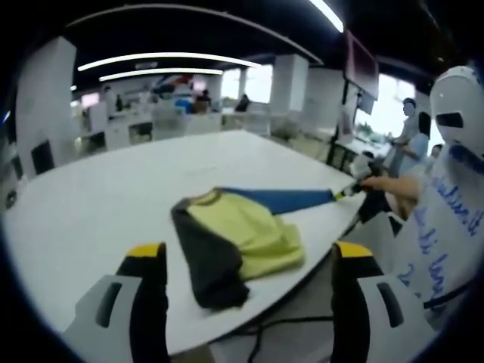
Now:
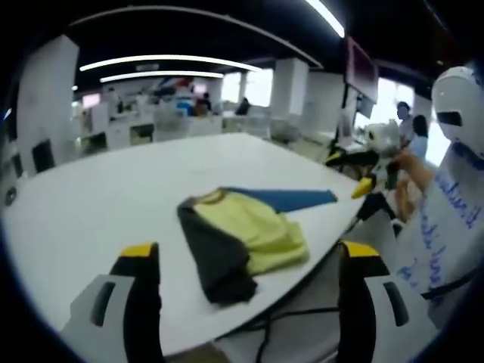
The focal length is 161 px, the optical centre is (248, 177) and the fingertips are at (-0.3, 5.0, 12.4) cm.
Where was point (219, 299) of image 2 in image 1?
[210, 304]
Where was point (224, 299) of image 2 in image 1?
[216, 304]
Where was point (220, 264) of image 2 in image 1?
[212, 268]
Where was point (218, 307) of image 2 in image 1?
[209, 312]
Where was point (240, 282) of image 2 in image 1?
[233, 287]
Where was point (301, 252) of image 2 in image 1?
[297, 256]
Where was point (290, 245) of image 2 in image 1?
[285, 249]
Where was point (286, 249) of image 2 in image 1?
[281, 253]
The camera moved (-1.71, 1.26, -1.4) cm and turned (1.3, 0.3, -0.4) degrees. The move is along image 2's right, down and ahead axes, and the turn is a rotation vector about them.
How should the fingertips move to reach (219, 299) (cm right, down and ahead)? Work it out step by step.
Same point in image 1: (210, 304)
Lens distortion: too large to triangulate
Estimated depth ≈ 21.4 cm
Right of the camera ≈ -5.0 cm
Down from the camera ≈ 20.9 cm
From the fingertips = (right, down, depth) - fingertips = (-5.0, 20.9, 21.4) - (-0.3, 5.0, 12.4) = (-4.7, 15.9, 9.0) cm
Between the fingers? no
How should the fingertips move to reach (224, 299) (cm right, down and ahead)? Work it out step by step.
Same point in image 1: (216, 304)
Lens distortion: too large to triangulate
Estimated depth ≈ 21.8 cm
Right of the camera ≈ -4.1 cm
Down from the camera ≈ 21.1 cm
From the fingertips = (right, down, depth) - fingertips = (-4.1, 21.1, 21.8) - (-0.3, 5.0, 12.4) = (-3.8, 16.1, 9.4) cm
Between the fingers? no
